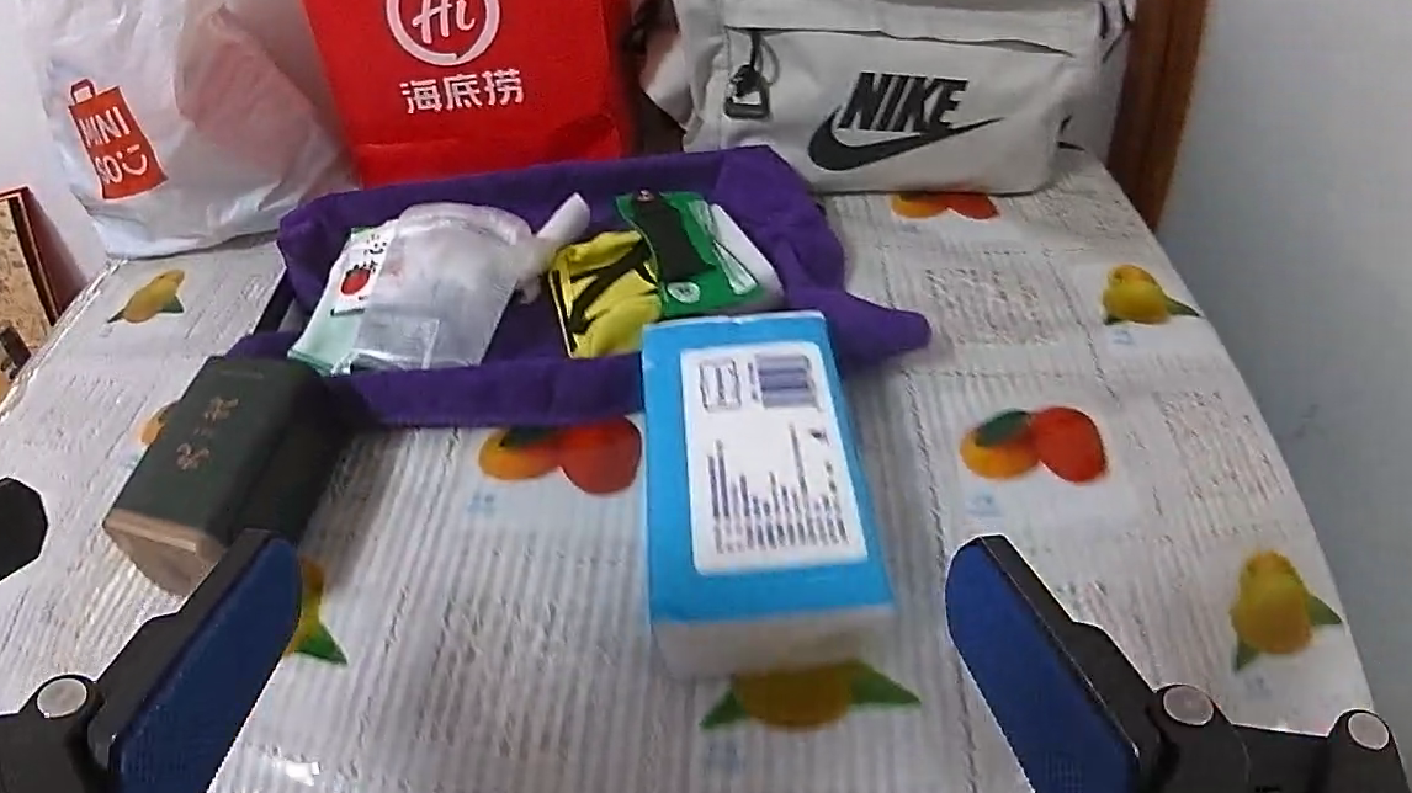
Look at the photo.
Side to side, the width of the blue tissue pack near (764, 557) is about 8.6 cm.
